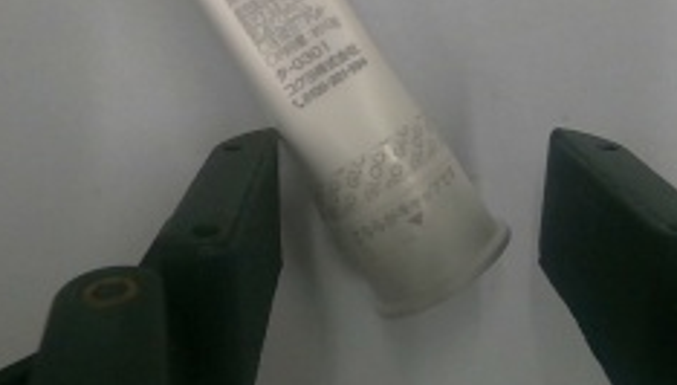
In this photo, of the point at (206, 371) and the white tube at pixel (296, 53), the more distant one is the white tube at pixel (296, 53).
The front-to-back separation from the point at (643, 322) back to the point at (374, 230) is 2.7 cm.
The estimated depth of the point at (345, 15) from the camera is 9.6 cm.
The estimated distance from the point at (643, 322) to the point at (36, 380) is 6.2 cm.
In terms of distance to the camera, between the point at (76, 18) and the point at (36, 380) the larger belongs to the point at (76, 18).
